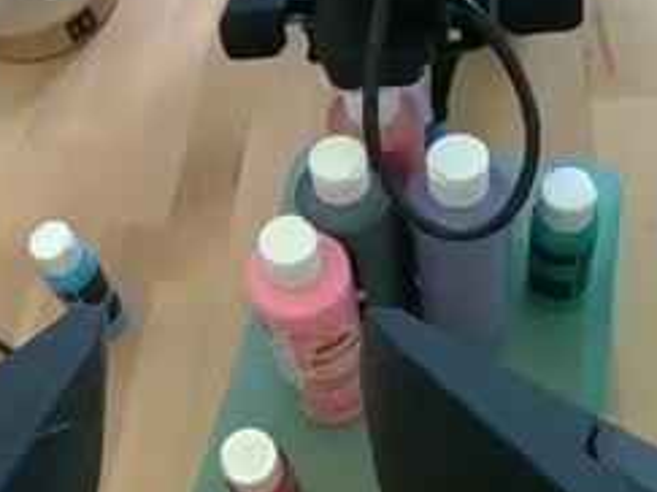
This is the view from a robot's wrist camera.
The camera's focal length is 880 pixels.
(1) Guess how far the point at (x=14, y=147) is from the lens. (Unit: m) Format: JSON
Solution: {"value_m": 0.680}
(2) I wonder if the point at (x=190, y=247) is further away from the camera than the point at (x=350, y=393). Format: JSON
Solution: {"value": true}
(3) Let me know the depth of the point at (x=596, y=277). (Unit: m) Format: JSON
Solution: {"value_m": 0.551}
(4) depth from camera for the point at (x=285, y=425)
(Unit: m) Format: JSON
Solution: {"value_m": 0.528}
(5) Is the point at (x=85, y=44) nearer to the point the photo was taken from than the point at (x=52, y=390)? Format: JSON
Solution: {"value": false}
